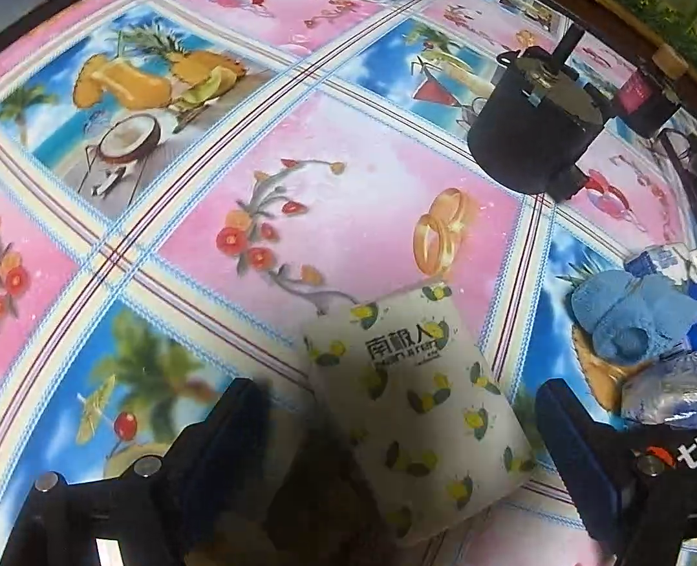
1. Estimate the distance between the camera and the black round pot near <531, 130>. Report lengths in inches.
6.5 inches
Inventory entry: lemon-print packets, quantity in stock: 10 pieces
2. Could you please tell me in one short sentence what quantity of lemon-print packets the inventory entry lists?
The inventory entry lists 10 pieces.
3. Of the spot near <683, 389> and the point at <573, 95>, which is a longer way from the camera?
The point at <573, 95>
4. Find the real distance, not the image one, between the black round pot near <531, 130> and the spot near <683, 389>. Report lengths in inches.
5.4 inches
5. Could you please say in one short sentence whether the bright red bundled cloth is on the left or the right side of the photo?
The bundled cloth is on the right, but it is blue rather than red.
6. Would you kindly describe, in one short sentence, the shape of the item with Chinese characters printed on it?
It is a flat rectangle.
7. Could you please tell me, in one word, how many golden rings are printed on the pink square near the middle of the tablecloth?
Two
